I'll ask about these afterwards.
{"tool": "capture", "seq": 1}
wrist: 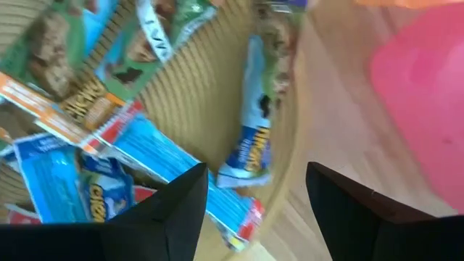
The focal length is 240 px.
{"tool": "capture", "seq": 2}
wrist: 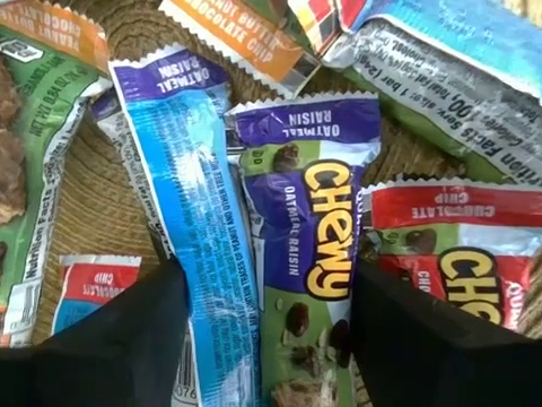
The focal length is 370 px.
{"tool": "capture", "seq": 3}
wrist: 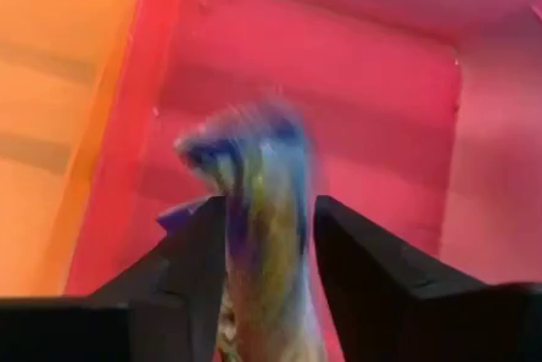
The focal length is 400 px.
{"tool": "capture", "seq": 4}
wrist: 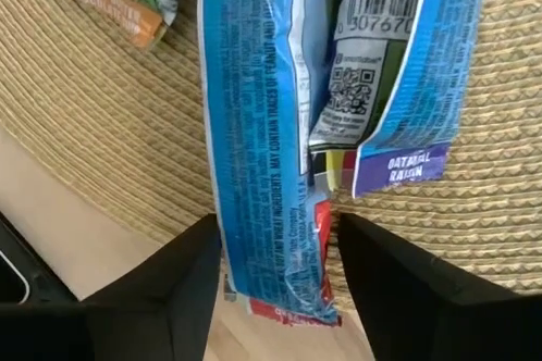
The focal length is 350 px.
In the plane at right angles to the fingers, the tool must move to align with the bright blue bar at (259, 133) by 0.8cm left and 3.4cm up.
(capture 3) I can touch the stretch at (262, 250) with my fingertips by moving 0.2cm left, 1.1cm down and 0.3cm back.
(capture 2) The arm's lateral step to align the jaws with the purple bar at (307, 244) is 0.9cm right.
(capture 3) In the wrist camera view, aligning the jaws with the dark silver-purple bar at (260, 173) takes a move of 0.2cm left and 0.8cm up.
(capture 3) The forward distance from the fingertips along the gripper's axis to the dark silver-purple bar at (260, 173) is 0.7cm.
